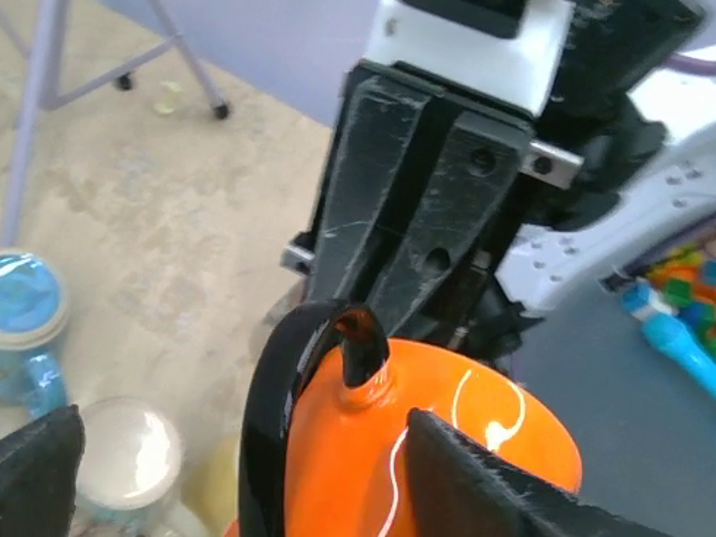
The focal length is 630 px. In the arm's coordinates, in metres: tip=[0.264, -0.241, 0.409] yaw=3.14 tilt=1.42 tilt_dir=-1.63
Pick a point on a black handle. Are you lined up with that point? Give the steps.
Black handle: pixel (277, 378)
Spot straight below the gripper: (242, 420)
Error right in the picture ~ -0.006 m (measured in the arm's xy plane; from this camera angle, the point appears right of the landing spot)
Error up in the picture ~ -0.008 m (measured in the arm's xy plane; from this camera angle, the point appears above the landing spot)
Picture right, in the arm's axes = (cos(yaw), sin(yaw)) = (cos(3.14), sin(3.14)) = (-1.000, 0.002)
Picture up, in the arm's axes = (-sin(yaw), cos(yaw)) = (-0.002, -1.000)
Move = error right * picture right + error up * picture up = -0.006 * (-1.000, 0.002) + (-0.008) * (-0.002, -1.000) = (0.006, 0.008) m
New position = tip + move = (0.264, -0.241) + (0.006, 0.008) = (0.270, -0.233) m
Length of the move = sqrt(0.006**2 + 0.008**2) = 0.010 m
Lined up (within 0.02 m)? 0.010 < 0.02, so yes
